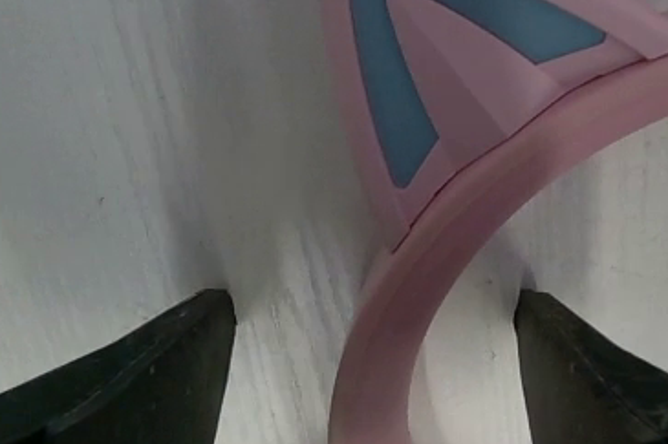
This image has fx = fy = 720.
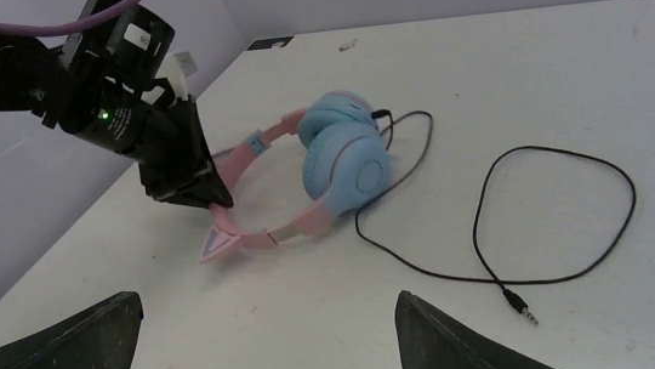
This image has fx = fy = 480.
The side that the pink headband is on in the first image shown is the right.
